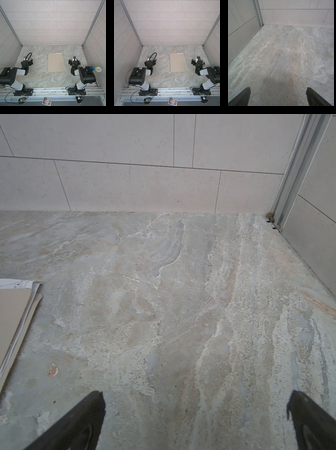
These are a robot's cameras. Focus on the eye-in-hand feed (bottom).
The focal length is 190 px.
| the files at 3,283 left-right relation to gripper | left |
